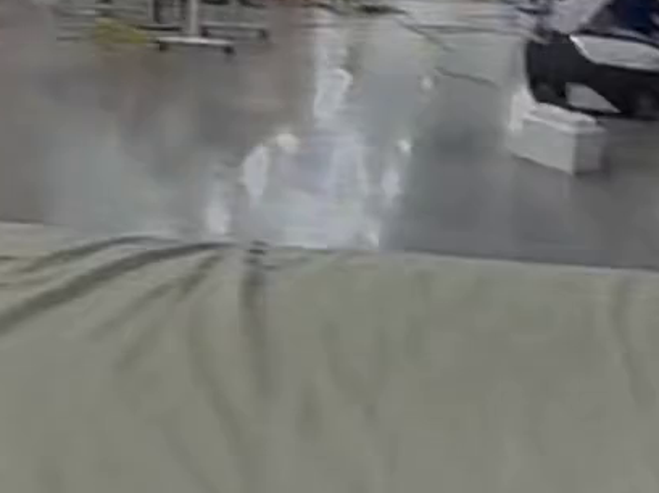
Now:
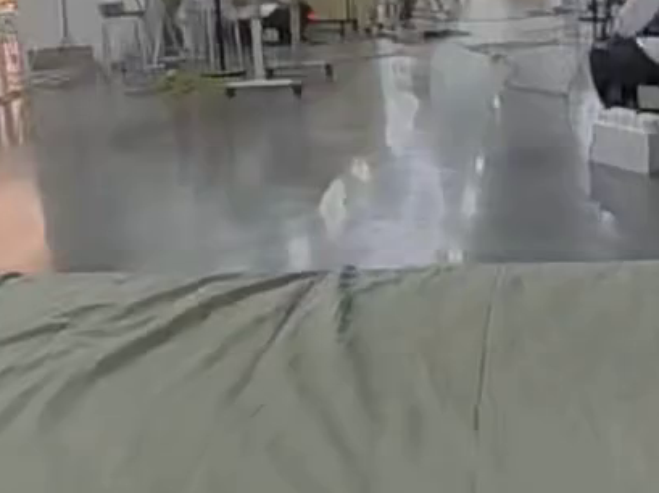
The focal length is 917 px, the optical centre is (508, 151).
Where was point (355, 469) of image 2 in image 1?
[246, 455]
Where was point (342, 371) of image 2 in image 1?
[242, 351]
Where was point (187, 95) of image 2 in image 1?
[119, 45]
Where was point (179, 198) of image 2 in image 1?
[102, 149]
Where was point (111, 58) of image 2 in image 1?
out of view
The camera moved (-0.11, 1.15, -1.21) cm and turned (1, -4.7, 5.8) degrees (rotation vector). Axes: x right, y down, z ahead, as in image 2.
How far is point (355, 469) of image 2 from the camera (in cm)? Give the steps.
Match in image 1: (246, 455)
Lens distortion: too large to triangulate
Estimated depth ≈ 63.3 cm
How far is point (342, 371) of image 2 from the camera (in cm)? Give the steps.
Match in image 1: (242, 351)
Lens distortion: too large to triangulate
Estimated depth ≈ 78.8 cm
